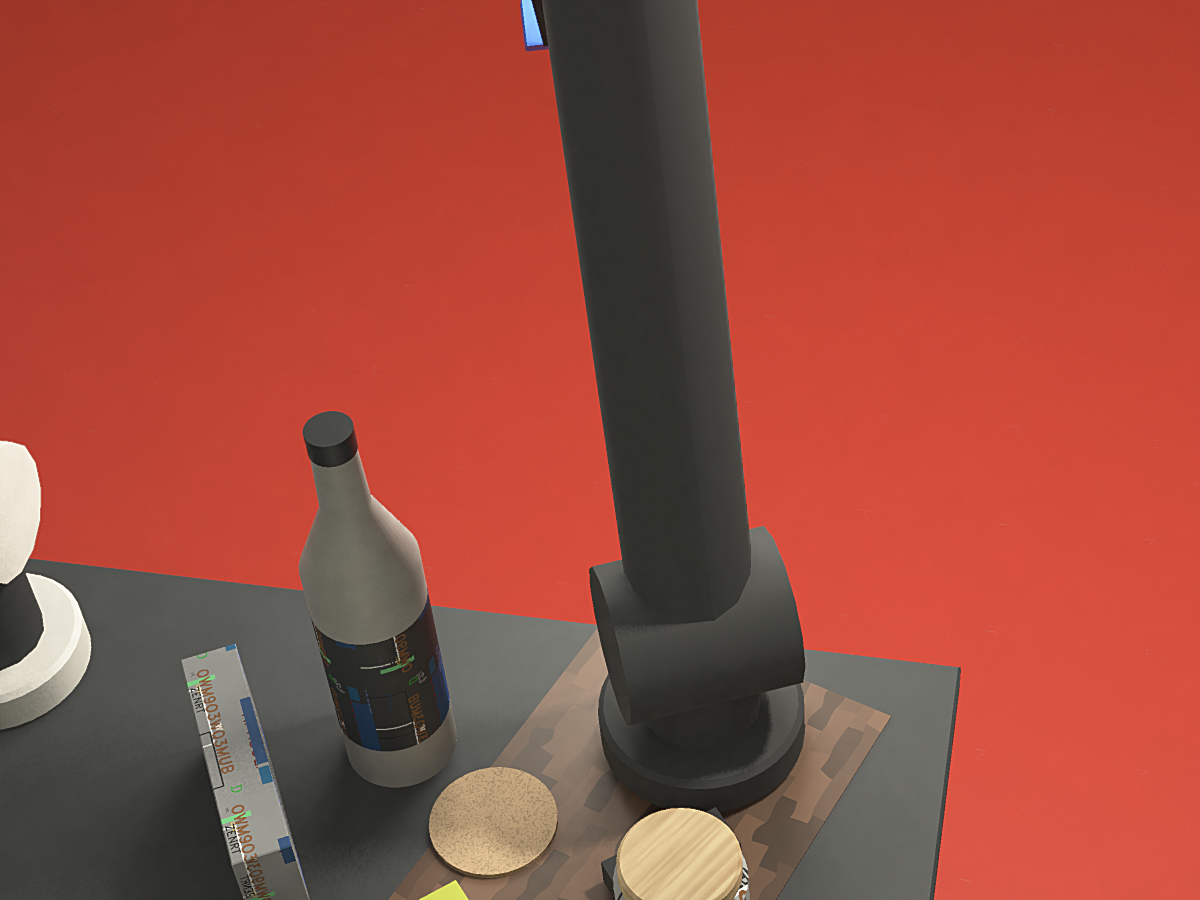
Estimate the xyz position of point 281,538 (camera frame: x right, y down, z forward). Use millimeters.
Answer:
(-382, 106, 2503)

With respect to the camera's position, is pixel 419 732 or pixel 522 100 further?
pixel 522 100

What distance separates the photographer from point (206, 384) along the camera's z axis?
270.9 centimetres

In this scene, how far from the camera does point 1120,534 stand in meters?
2.404

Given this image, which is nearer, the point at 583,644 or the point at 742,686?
the point at 742,686

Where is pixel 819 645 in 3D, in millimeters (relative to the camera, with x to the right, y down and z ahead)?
(244, 218, 2322)

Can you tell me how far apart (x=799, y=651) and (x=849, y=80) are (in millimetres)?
1914

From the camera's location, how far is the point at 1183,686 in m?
2.243

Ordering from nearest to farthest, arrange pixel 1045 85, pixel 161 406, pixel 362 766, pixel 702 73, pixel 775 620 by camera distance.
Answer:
pixel 702 73
pixel 775 620
pixel 362 766
pixel 161 406
pixel 1045 85

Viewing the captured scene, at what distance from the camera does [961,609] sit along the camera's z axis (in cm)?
234.3

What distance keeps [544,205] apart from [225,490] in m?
0.652

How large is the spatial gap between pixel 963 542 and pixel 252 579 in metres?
0.833

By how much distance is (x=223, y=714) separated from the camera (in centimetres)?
134.0

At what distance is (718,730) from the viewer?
4.432ft

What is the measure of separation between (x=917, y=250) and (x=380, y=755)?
1.591 m

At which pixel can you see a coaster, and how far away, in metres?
(493, 822), 1.372 metres

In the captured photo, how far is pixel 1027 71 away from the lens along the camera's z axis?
305.7 cm

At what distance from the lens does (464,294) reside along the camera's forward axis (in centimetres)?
279.7
